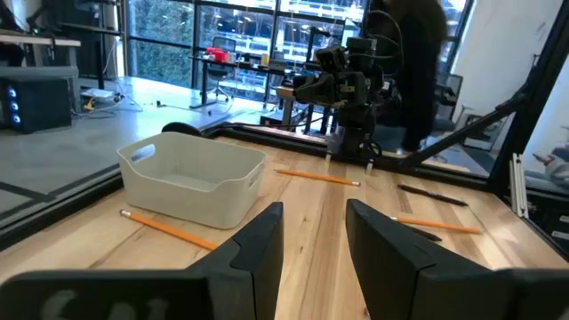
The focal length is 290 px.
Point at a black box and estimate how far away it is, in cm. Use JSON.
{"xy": [34, 96], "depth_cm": 270.3}
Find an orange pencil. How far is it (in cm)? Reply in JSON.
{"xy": [471, 230], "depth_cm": 50.4}
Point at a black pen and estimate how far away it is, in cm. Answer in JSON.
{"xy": [405, 188], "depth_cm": 63.4}
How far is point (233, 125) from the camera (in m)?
0.836
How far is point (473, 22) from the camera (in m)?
3.506
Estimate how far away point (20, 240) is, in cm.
32.5
